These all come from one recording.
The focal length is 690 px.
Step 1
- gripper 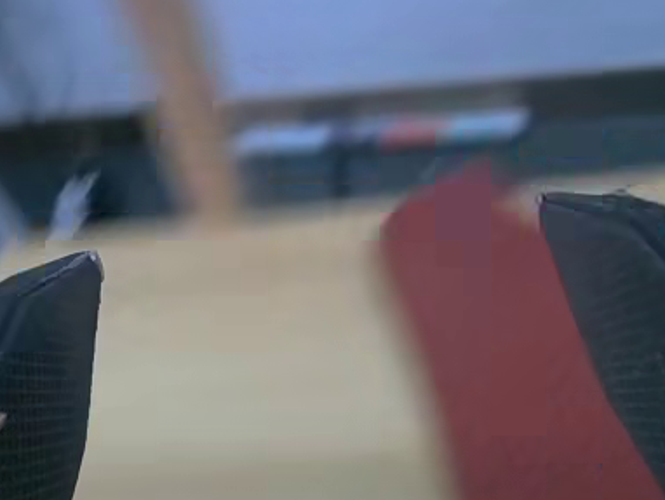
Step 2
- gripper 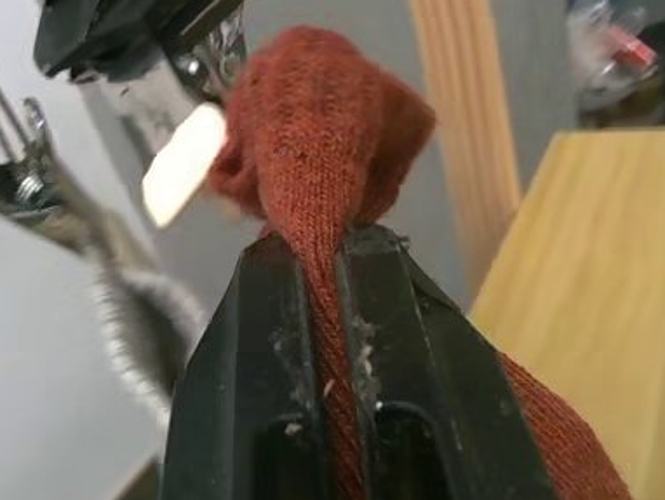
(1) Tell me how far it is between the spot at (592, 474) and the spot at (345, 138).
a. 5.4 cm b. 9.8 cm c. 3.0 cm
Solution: a
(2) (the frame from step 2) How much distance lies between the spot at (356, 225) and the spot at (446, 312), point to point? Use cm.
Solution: 2.2 cm
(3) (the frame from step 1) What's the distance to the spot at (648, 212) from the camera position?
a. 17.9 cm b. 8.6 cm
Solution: b
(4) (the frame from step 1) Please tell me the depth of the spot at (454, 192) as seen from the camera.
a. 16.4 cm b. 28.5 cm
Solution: b
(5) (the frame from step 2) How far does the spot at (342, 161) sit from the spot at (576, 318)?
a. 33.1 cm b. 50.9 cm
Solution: a
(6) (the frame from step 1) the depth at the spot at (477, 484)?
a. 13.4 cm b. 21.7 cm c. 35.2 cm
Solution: b
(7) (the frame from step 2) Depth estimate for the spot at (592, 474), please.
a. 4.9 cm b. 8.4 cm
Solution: b
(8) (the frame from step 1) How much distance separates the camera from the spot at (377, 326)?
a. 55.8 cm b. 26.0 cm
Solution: b
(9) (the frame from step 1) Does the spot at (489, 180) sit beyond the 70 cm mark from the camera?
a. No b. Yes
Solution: a
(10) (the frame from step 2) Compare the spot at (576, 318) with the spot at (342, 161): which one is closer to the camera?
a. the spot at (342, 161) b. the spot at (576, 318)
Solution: a
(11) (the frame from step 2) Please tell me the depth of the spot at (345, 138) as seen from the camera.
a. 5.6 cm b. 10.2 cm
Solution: b
